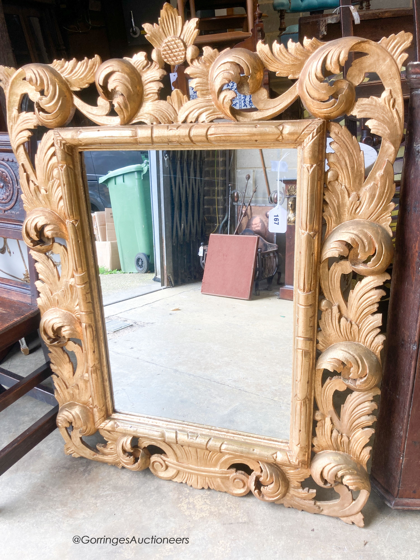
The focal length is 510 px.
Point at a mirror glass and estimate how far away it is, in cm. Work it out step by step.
Location: (198, 283)
Opposite edges: (178, 151), (220, 427)
Apparent span = sqrt((220 - 178)^2 + (427 - 151)^2) = 279 px
Physical span ≈ 73.0 cm
Distance from the camera = focal length * physical span / apparent span = 510 * 73.0 / 279 = 133.4 cm
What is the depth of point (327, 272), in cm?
113.4
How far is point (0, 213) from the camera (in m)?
1.494
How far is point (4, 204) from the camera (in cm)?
148.0
